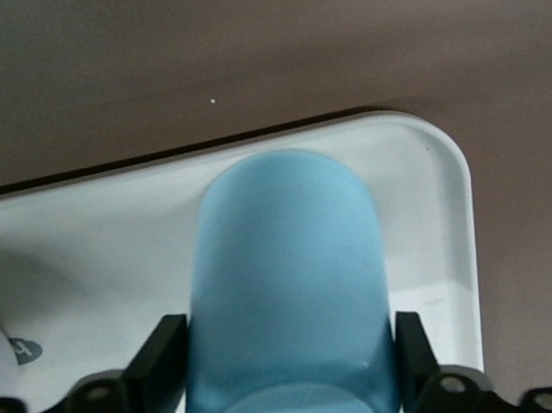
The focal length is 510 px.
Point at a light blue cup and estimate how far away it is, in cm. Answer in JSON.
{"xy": [291, 365], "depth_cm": 12.2}
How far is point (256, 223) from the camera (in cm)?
15.6
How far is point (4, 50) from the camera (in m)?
0.162
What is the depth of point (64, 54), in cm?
16.4
